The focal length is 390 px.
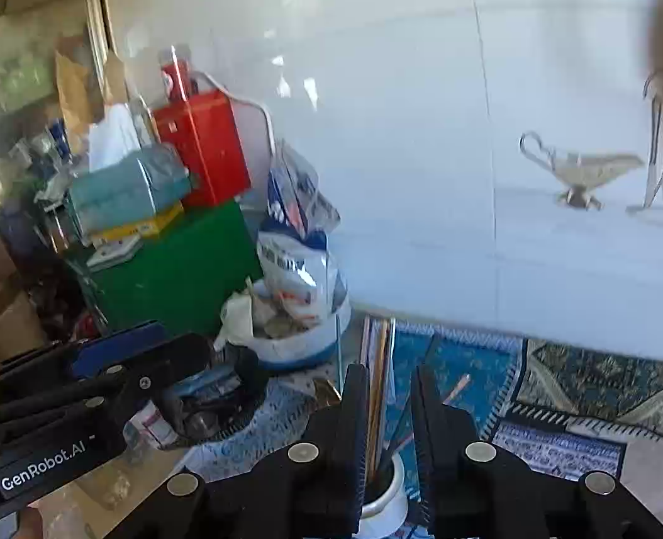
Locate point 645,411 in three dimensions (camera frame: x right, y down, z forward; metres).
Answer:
(0.405, 0.187, 0.360)

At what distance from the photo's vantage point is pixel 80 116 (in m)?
0.680

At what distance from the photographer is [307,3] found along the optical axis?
0.423m

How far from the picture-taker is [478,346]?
524mm

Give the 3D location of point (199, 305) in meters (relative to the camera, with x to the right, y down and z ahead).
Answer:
(-0.218, 0.057, 0.611)

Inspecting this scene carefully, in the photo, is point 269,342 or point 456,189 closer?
point 456,189

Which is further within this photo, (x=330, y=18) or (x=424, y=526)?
(x=330, y=18)

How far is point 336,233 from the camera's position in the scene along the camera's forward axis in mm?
612

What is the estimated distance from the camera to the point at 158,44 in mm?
657

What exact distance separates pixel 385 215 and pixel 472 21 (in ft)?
0.941

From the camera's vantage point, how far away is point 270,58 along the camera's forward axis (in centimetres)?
50.9

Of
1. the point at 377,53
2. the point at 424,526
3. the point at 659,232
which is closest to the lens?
the point at 659,232

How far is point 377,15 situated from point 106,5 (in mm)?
837

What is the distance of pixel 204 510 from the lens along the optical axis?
6.3 centimetres

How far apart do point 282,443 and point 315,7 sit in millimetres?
583

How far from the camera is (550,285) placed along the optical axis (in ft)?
1.382

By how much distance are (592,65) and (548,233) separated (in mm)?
199

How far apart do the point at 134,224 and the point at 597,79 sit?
0.654 meters

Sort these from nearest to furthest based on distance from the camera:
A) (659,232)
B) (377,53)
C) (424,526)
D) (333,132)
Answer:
(659,232), (424,526), (377,53), (333,132)

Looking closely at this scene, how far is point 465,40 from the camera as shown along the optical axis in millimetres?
337

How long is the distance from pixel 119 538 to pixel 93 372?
143 millimetres

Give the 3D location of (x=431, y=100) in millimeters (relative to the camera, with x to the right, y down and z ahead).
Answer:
(109, -193, 401)

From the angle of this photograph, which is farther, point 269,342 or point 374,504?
point 269,342
